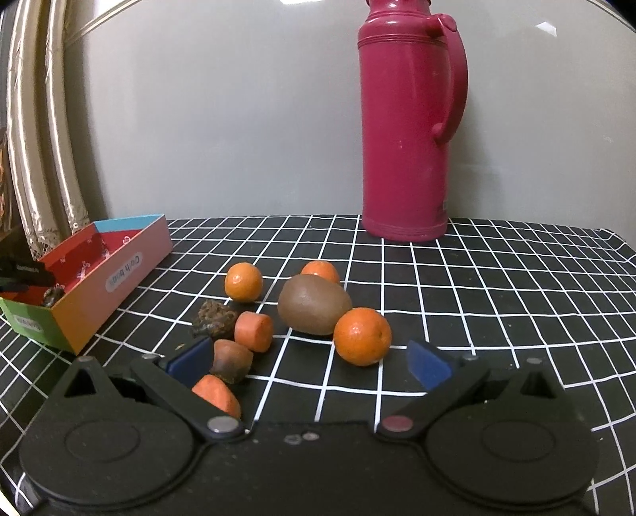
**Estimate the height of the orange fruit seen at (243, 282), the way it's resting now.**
Approx. 4 centimetres

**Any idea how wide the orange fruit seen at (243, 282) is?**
Approx. 4 centimetres

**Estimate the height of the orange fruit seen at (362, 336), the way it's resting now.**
Approx. 4 centimetres

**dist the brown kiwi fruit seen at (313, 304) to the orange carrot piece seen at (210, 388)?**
Approx. 10 centimetres

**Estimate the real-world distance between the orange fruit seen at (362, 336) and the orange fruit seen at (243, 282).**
Approx. 13 centimetres

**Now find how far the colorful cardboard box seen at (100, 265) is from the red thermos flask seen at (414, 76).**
Approx. 42 centimetres

